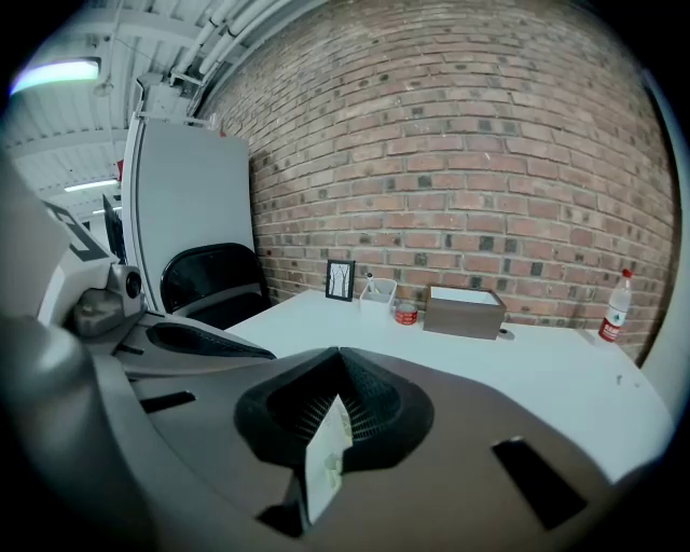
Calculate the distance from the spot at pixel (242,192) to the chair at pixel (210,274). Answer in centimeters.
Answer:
approximately 40.8 centimeters
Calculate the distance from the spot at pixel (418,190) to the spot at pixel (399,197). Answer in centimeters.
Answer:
approximately 6.3 centimeters
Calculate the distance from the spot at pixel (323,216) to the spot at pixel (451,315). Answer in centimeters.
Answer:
approximately 53.5 centimeters
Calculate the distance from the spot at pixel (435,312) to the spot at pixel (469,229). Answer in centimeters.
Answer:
approximately 25.7 centimeters
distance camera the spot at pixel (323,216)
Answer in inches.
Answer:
approximately 23.9 inches
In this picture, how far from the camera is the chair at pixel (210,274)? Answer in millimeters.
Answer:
approximately 536 millimeters
